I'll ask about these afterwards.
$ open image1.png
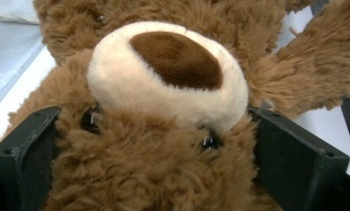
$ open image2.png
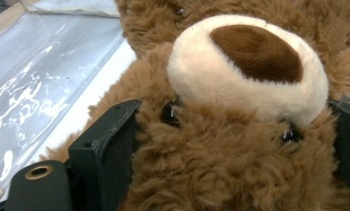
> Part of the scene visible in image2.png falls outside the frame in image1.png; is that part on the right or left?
left
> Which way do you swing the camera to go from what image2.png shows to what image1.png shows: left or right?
right
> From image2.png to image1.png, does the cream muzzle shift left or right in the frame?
left
